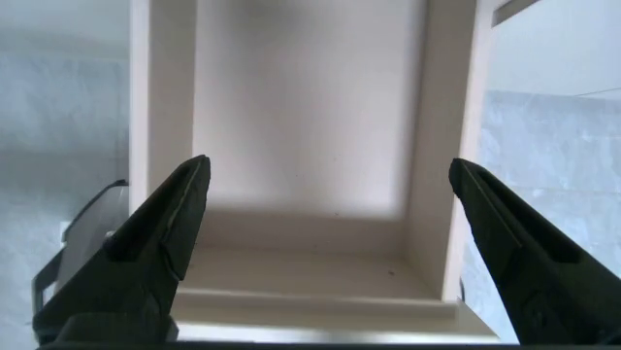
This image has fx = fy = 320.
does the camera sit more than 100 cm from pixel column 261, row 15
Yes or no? no
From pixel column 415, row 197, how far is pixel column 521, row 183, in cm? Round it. 57 cm
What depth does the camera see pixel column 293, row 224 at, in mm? 466 mm
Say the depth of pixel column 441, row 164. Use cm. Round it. 35 cm
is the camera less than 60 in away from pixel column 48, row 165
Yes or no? yes
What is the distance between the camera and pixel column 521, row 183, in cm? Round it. 82 cm
